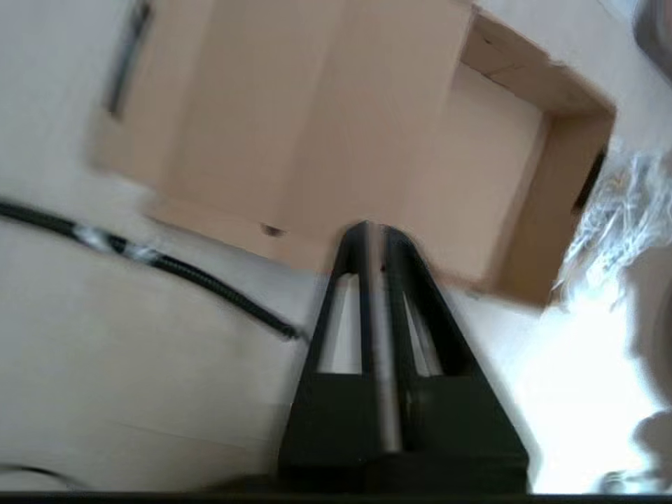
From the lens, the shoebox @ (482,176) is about 30.7 in away.
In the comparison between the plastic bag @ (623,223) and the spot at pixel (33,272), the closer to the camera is the spot at pixel (33,272).
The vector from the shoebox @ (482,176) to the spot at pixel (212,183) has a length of 17.8 in.
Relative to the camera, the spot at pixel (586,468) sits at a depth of 41.0 in.
